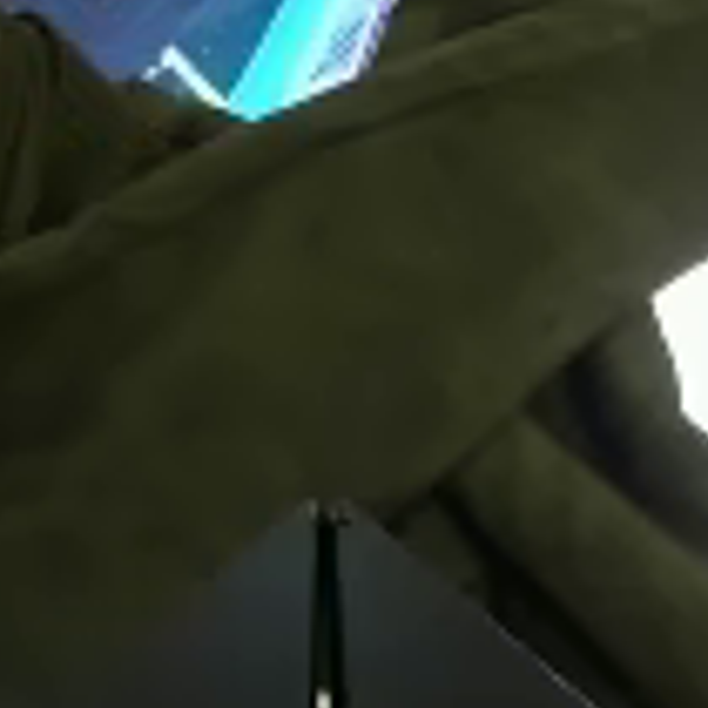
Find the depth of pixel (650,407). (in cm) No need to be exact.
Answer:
about 51 cm
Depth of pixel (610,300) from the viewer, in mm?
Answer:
about 513 mm
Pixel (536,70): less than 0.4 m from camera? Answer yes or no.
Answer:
no
